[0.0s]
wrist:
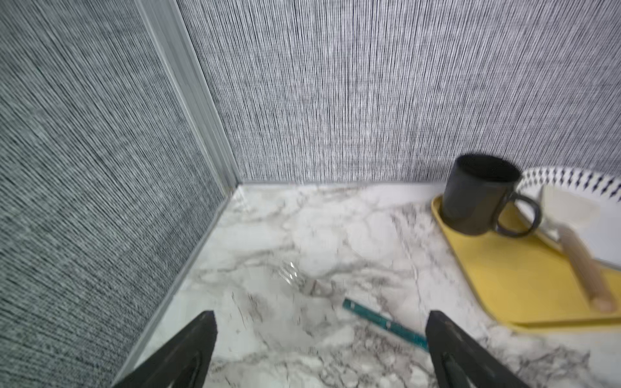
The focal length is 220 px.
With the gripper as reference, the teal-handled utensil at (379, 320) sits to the right.
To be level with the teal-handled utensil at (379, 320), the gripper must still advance 4 inches.
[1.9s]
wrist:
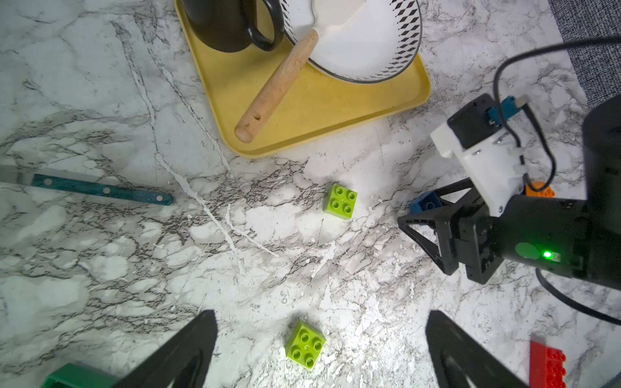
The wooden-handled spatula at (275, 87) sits 6 inches from the gripper's fingertips.
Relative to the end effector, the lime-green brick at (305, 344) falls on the left.
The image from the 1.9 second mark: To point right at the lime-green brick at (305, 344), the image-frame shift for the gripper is down.
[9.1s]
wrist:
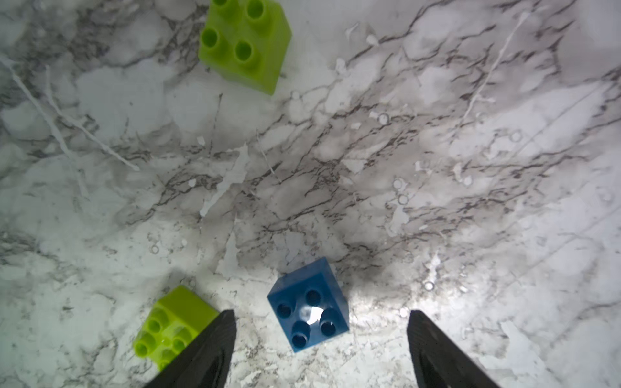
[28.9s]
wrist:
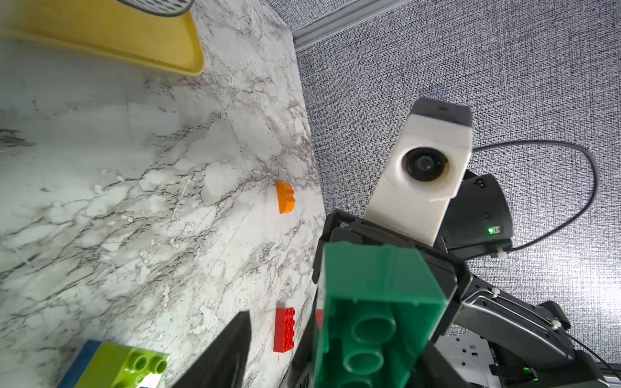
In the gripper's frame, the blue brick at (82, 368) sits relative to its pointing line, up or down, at 3 inches down.
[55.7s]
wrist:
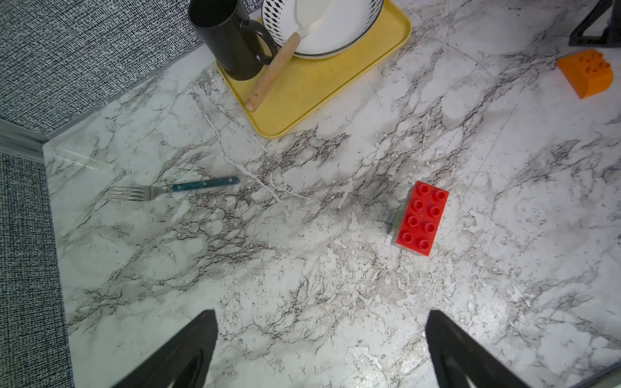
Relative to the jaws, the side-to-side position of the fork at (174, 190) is 9 inches left.
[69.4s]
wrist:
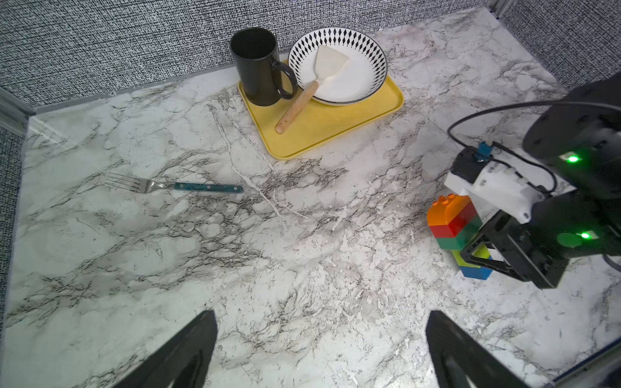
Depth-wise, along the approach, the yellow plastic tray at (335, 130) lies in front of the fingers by 15 inches.
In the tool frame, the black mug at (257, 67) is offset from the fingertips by 4 inches left, 4 inches up and 14 inches forward.
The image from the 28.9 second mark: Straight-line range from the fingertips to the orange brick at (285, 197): 14 inches.
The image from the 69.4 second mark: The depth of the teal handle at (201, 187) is 14 inches.
